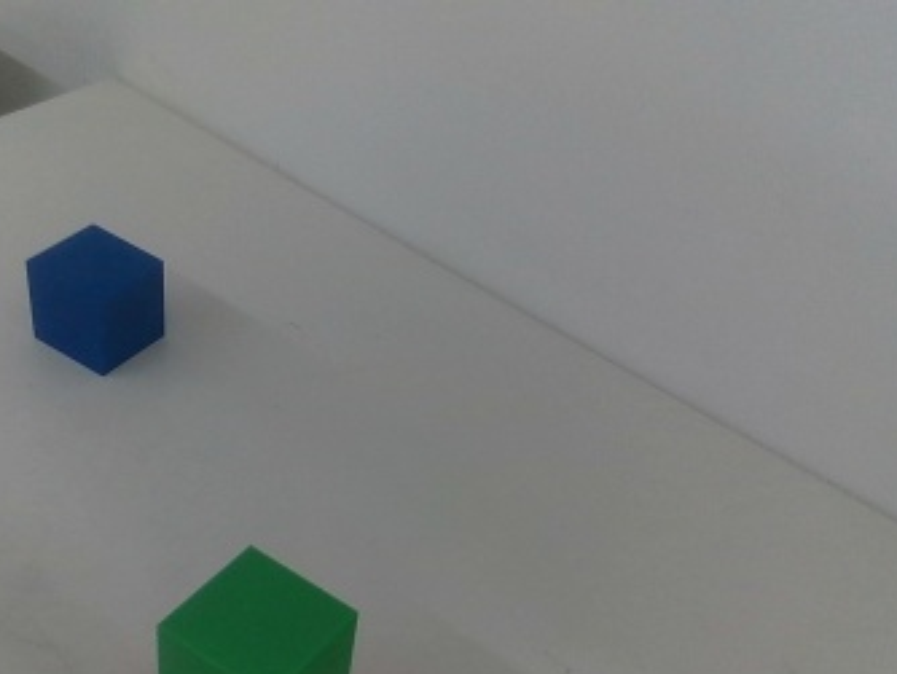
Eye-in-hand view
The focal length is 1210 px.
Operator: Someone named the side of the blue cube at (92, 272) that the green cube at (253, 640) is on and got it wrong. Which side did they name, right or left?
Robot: left
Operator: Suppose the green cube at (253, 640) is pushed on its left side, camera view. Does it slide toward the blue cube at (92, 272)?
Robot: no
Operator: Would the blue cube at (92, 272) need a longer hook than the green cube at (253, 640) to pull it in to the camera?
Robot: yes
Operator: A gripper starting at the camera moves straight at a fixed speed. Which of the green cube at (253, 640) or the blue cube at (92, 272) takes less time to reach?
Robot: the green cube
